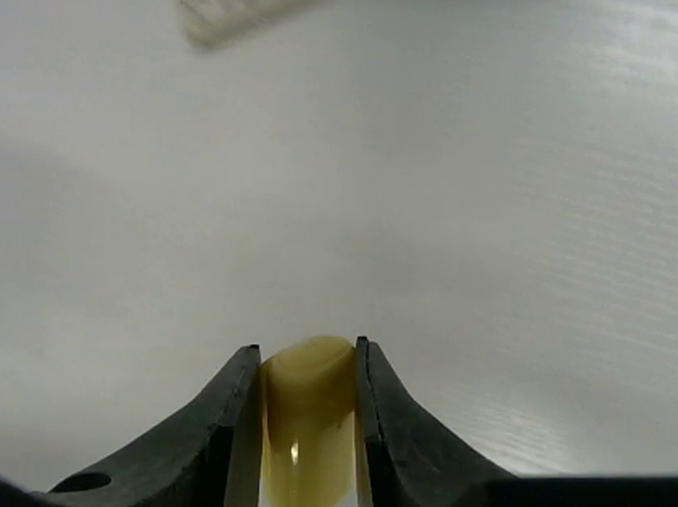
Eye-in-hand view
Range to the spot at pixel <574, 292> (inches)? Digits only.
7.8
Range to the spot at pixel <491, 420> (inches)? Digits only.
8.4
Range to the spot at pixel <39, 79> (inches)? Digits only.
9.7
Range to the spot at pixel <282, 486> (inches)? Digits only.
5.5
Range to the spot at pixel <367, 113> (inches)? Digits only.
8.3
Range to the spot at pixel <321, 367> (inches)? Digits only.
5.2
